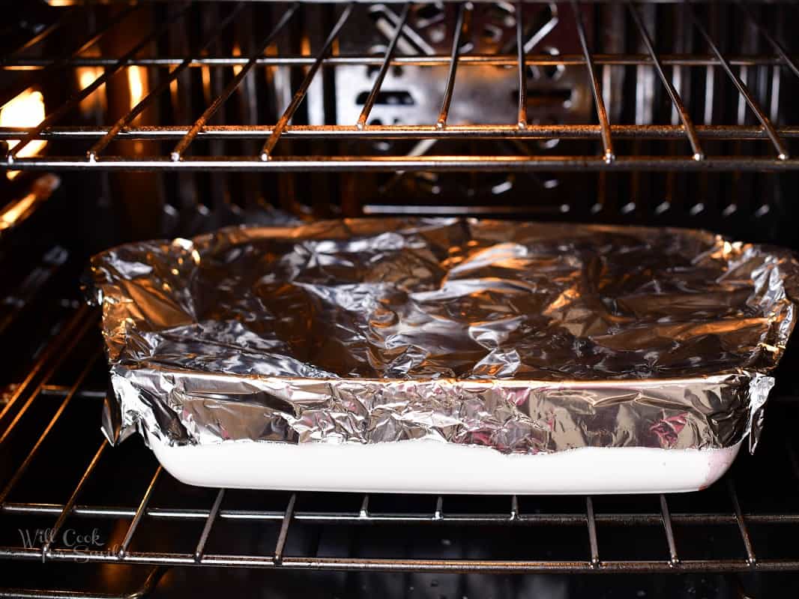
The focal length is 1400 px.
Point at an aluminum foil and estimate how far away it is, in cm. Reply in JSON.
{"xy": [446, 332], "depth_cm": 72.7}
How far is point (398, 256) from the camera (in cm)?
80.3
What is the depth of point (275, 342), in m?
0.713
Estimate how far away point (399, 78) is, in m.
0.822
